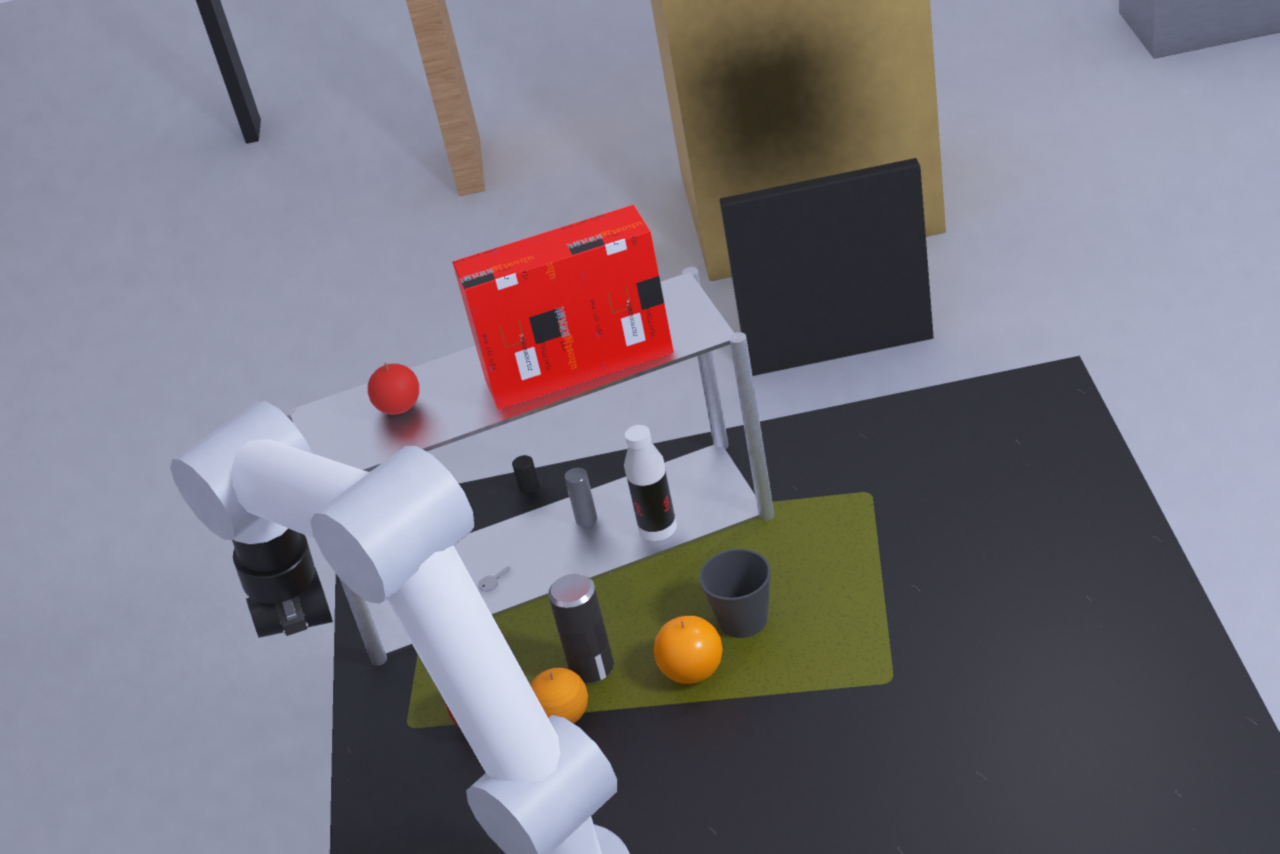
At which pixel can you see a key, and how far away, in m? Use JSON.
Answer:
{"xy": [491, 580], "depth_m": 2.226}

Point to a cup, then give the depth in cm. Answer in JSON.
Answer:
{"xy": [738, 591], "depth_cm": 212.7}

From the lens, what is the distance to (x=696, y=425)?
3.894 m

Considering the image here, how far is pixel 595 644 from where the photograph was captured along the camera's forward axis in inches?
80.27

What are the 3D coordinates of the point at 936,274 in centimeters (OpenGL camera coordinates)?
(69.0, 35.5, -417.4)

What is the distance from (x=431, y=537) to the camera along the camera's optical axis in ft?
5.266

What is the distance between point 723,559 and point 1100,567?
1.437 ft

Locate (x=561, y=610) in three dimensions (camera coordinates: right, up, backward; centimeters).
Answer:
(-8.8, -20.5, -200.1)

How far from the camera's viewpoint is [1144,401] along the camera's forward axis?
3.713m

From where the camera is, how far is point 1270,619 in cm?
320.7

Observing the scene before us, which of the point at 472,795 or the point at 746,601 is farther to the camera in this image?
the point at 746,601

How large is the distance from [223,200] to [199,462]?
336.1 centimetres

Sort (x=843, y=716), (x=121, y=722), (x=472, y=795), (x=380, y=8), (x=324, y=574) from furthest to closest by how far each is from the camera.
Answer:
(x=380, y=8), (x=324, y=574), (x=121, y=722), (x=843, y=716), (x=472, y=795)

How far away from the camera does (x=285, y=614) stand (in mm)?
1921

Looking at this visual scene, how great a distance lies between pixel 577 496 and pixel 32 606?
1986 millimetres

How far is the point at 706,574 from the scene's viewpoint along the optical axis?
2089mm

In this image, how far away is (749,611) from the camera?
2.058 metres

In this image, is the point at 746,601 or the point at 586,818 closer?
the point at 586,818

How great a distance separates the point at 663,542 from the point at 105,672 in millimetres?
1792
